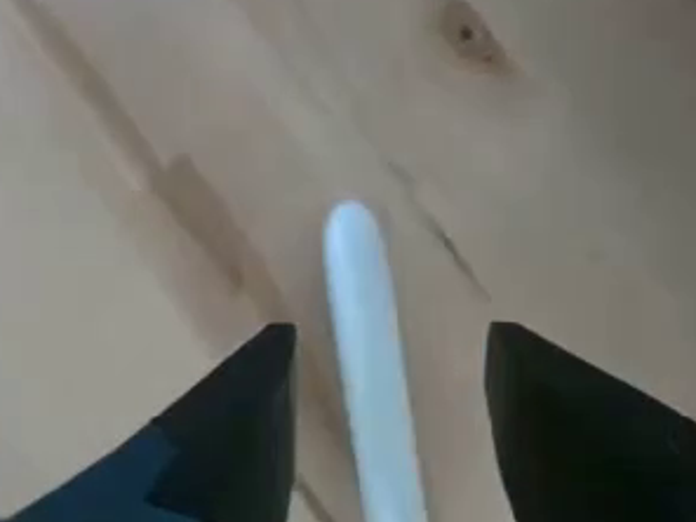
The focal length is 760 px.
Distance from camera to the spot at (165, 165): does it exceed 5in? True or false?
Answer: true
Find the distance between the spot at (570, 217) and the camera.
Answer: Estimated at 14.9cm.
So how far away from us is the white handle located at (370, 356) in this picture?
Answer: It's 15.5cm away.
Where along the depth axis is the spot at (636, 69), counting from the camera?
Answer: 14.5cm.
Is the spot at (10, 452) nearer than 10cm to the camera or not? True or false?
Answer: false
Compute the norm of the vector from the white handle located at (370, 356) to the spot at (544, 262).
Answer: I'd say 3.9cm.
